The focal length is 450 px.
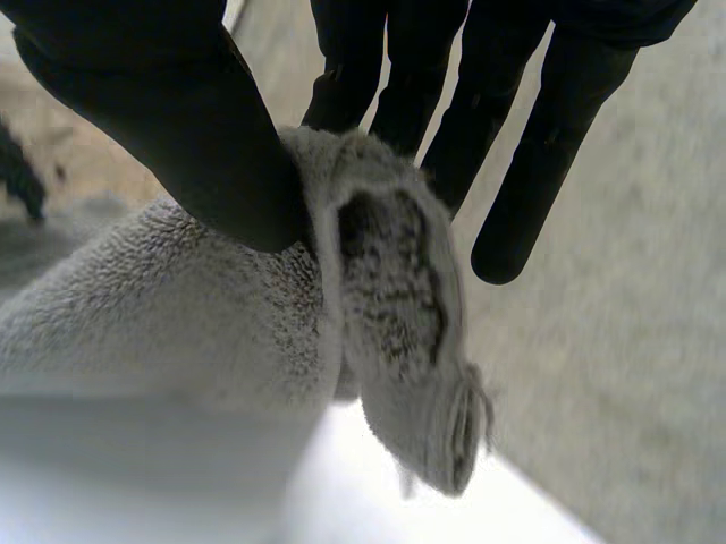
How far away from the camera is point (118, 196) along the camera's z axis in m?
0.62

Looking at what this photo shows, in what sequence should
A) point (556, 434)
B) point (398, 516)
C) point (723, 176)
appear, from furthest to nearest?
point (556, 434) → point (723, 176) → point (398, 516)

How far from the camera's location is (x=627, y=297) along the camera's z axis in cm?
56.1

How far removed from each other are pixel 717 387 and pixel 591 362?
13.3cm

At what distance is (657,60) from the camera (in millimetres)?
528

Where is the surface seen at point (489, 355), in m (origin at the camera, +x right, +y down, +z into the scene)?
(0.190, 0.127, 0.652)

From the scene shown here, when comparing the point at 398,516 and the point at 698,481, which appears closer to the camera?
the point at 398,516

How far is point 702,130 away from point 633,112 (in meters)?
0.08

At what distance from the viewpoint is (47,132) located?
531 millimetres

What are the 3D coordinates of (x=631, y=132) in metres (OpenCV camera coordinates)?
(0.336, -0.168, 0.547)

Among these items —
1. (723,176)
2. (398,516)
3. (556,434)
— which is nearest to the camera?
(398,516)

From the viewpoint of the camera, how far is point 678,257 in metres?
0.53

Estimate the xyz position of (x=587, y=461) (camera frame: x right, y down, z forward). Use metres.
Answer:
(0.305, 0.259, 0.592)

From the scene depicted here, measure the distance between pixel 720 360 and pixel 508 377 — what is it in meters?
0.25

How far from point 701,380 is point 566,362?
0.485ft

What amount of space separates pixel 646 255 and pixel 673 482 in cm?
28.2

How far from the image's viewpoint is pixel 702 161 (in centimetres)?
51.3

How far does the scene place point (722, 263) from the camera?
1.673 feet

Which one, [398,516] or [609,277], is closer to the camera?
[398,516]

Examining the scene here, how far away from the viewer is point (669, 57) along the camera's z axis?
20.56 inches

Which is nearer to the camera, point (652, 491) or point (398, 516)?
point (398, 516)

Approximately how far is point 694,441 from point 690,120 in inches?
15.05

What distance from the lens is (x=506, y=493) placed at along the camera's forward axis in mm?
566
